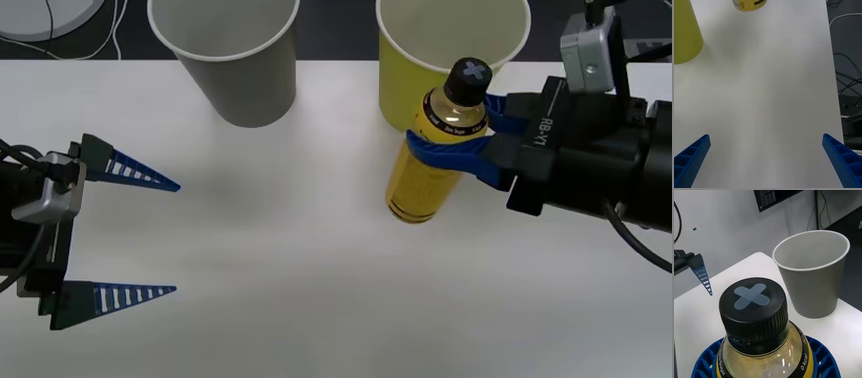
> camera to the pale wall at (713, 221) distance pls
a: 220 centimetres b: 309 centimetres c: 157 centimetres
c: 157 centimetres
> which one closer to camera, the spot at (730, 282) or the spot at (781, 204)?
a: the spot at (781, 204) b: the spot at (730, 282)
b: the spot at (730, 282)
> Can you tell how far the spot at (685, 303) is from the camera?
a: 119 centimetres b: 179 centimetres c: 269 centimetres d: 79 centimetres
d: 79 centimetres
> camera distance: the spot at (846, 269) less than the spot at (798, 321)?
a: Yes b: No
b: No
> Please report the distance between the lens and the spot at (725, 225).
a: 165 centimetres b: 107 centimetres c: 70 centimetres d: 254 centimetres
a: 165 centimetres
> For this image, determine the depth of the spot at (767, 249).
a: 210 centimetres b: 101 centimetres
a: 210 centimetres
